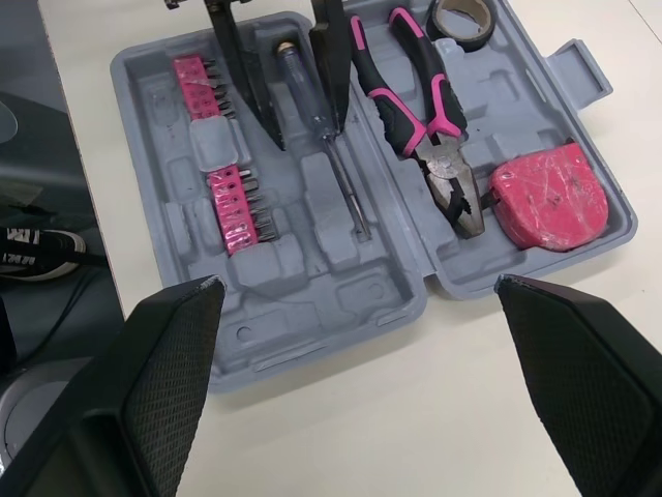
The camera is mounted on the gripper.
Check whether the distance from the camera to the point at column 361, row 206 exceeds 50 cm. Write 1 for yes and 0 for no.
0

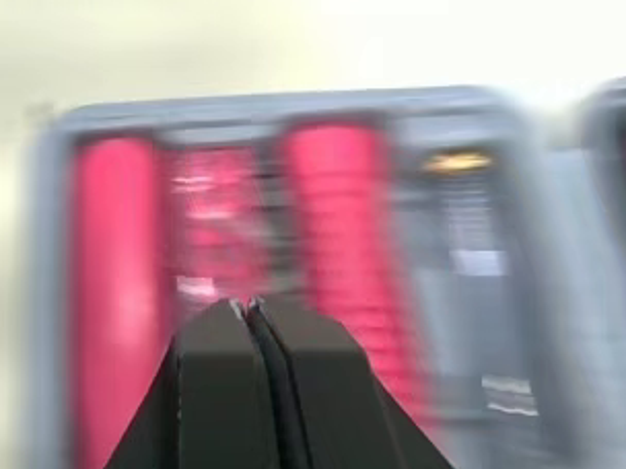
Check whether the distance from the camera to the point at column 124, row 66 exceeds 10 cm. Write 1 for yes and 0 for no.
1

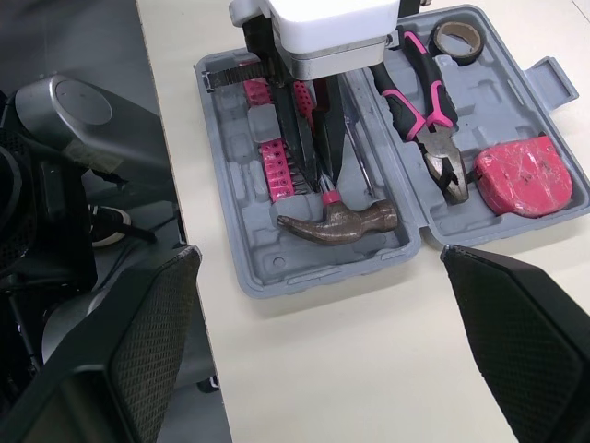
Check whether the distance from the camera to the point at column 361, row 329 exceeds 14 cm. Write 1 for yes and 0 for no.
1

